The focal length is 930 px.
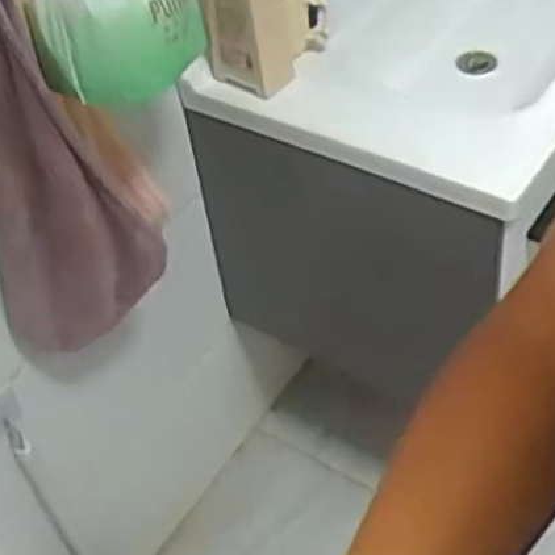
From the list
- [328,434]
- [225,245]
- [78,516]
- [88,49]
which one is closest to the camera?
[88,49]

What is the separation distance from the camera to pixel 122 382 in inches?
60.27

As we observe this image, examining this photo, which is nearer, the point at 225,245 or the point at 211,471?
the point at 225,245

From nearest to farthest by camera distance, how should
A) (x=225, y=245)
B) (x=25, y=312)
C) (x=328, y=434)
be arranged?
(x=25, y=312) → (x=225, y=245) → (x=328, y=434)

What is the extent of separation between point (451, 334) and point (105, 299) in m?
0.644

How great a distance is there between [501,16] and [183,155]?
2.039 ft

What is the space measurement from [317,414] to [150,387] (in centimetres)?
43.8

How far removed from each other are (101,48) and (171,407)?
2.794 feet

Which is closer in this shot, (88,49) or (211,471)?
(88,49)

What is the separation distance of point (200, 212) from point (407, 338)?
0.394m

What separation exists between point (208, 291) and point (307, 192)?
262 millimetres

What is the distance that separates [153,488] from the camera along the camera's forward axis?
66.21 inches

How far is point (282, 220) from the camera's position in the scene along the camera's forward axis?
1.460m

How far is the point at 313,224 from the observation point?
141.0cm

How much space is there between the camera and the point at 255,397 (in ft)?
5.624

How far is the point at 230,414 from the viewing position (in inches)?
67.11

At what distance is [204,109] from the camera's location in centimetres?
120.3

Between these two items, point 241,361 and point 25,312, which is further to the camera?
point 241,361

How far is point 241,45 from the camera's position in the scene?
1.115m

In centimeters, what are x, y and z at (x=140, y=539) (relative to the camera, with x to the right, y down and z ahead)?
(-24.6, 46.9, 169.9)

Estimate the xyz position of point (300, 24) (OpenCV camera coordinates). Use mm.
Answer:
(31, -347, 1268)

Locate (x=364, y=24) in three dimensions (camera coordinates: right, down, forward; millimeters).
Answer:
(124, -360, 1311)

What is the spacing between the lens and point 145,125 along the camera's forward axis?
118.6cm
